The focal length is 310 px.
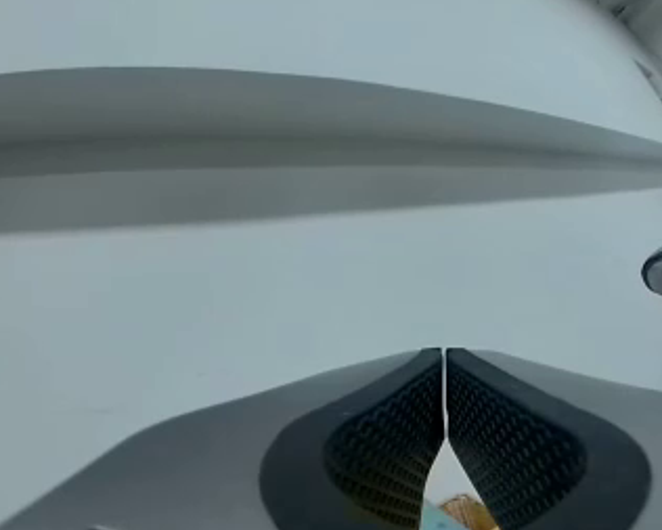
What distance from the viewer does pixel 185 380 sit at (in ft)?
1.466

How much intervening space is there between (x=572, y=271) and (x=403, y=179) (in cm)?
50.6

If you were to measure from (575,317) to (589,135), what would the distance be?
0.558 meters

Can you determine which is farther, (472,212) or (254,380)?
(472,212)

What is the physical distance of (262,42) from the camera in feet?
1.351

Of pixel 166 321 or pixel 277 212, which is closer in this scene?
pixel 166 321

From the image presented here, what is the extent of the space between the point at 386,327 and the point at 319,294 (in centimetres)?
12.0

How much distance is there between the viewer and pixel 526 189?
677 mm

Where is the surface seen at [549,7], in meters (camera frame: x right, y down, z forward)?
(0.870, -1.110, 0.843)

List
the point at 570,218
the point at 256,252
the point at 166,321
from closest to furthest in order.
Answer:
the point at 166,321
the point at 256,252
the point at 570,218

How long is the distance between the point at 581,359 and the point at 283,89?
822 millimetres

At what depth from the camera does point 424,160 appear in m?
0.622

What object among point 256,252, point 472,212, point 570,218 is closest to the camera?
point 256,252

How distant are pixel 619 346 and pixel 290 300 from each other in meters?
0.824

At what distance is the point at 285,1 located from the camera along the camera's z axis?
1.472ft

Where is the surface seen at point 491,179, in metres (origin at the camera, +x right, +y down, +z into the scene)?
(0.369, -0.196, 0.656)

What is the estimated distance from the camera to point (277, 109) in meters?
0.484

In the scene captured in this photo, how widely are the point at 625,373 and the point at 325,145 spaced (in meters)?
0.937

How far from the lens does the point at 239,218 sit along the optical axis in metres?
0.514

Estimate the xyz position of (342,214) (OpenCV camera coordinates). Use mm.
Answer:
(18, -85, 553)

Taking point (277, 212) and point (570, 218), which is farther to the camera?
point (570, 218)

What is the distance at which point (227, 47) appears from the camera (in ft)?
1.300

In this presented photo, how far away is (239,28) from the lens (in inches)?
16.14
